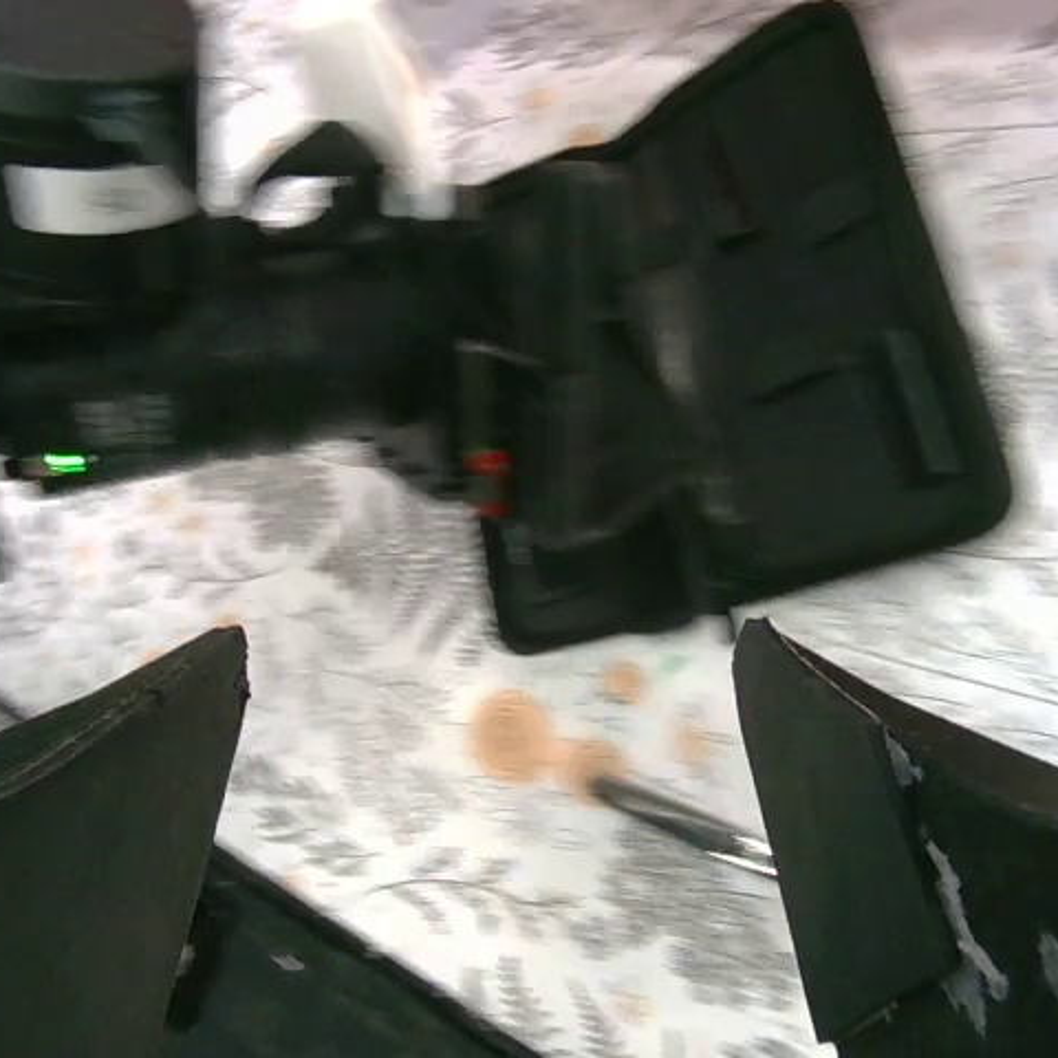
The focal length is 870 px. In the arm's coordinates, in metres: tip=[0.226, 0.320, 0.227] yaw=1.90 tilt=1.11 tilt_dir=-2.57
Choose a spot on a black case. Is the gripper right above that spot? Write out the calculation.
Black case: pixel (770, 247)
Going straight down, the gripper lands at: (738, 676)
Error right in the image ≈ 0.024 m
Error up in the image ≈ 0.166 m
Image right, in the arm's axes = (cos(yaw), sin(yaw)) = (cos(1.90), sin(1.90)) = (-0.323, 0.946)
Image up, in the arm's axes = (-sin(yaw), cos(yaw)) = (-0.946, -0.323)
Move = error right × image right + error up × image up = 0.024 × (-0.323, 0.946) + 0.166 × (-0.946, -0.323) = (-0.165, -0.031) m
Goal = tip + move = (0.226, 0.320) + (-0.165, -0.031) = (0.061, 0.289) m
Length of the move = √((-0.165)² + (-0.031)²) = 0.168 m
Lined up (within 0.02 m)? 0.168 ≥ 0.02, so no
